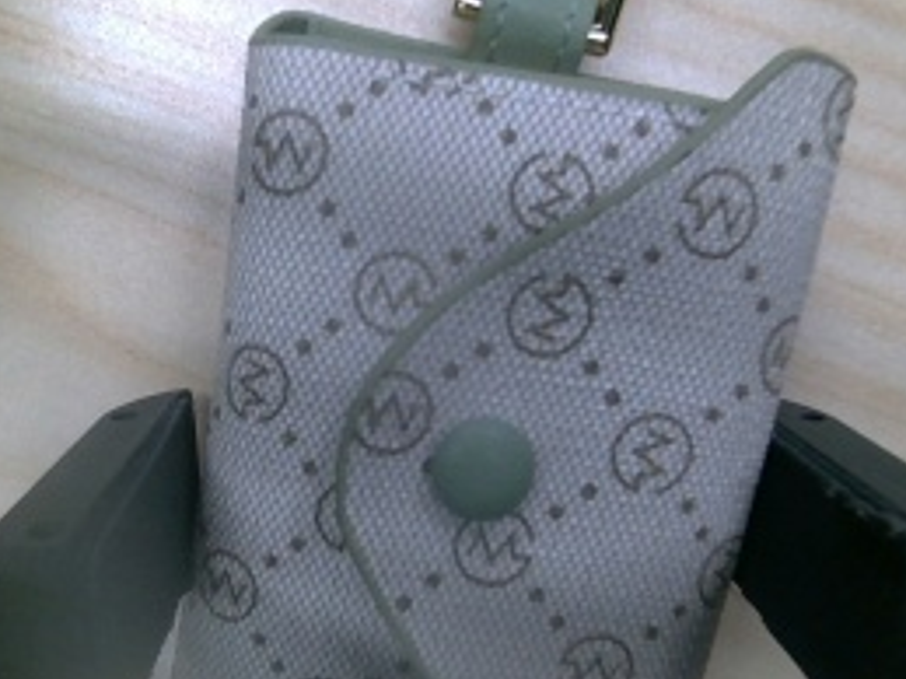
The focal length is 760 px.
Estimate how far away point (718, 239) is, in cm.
7.3
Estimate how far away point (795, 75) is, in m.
0.071
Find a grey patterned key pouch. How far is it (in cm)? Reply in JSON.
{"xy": [529, 229], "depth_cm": 7.3}
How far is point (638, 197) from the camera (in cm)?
7.1
